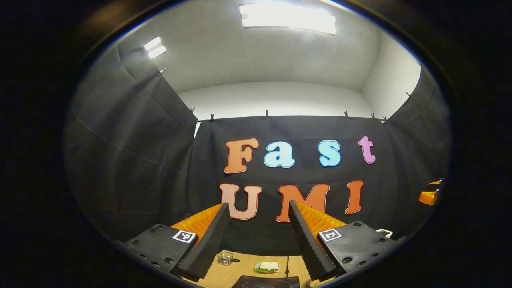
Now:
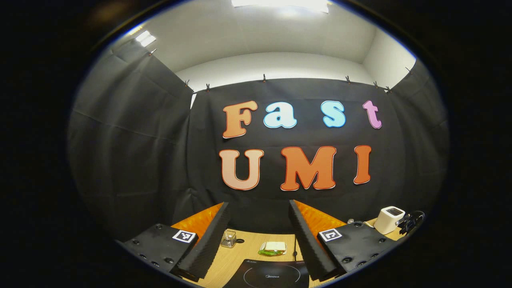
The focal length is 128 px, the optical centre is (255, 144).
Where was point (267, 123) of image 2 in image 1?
[266, 161]
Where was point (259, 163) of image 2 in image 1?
[258, 197]
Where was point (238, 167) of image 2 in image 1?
[237, 200]
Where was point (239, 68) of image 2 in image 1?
[243, 97]
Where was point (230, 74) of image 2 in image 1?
[234, 103]
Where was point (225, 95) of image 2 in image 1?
[228, 129]
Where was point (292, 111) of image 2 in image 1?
[291, 151]
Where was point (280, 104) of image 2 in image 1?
[280, 143]
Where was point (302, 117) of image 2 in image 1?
[299, 157]
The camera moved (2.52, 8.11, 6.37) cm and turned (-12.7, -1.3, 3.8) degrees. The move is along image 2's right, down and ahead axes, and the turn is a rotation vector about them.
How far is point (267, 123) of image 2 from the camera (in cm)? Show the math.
Match in image 1: (266, 161)
Lens distortion: small
Without the rotation = (266, 161) rotated by (12.7, 1.3, -3.8) degrees = (269, 132)
Parallax in y = 132 - 123 = 9 px, too small to triangulate
Depth: about 76.0 cm
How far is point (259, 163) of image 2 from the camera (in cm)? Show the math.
Match in image 1: (258, 197)
Lens distortion: too large to triangulate
Depth: about 72.4 cm
